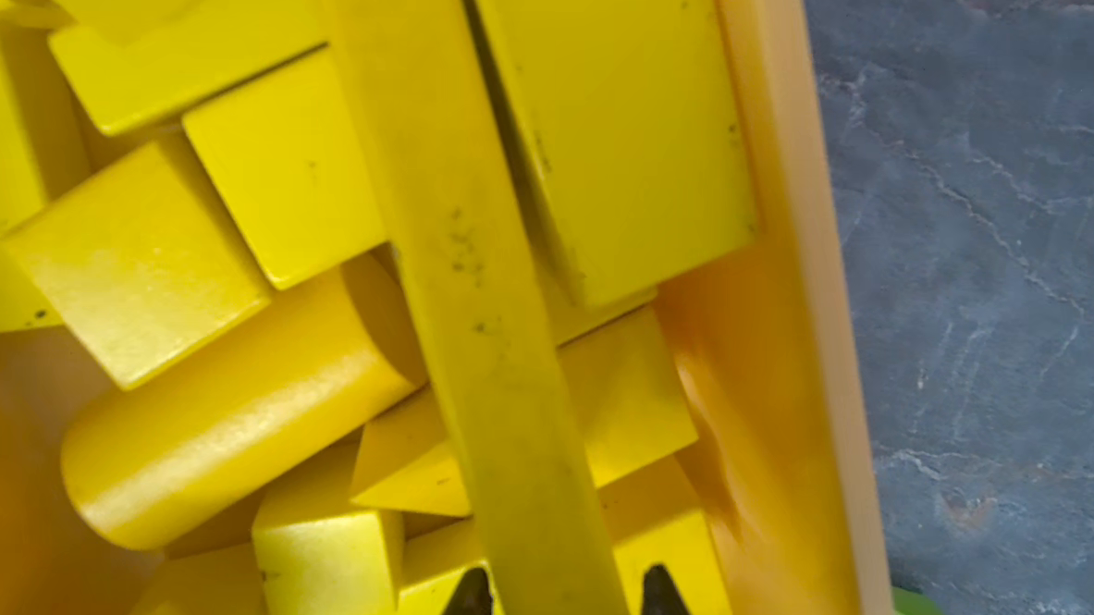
**Would the yellow painted wooden cube at x=139, y=260 go between two walls 0.02 meters apart?
A. No
B. Yes**
A

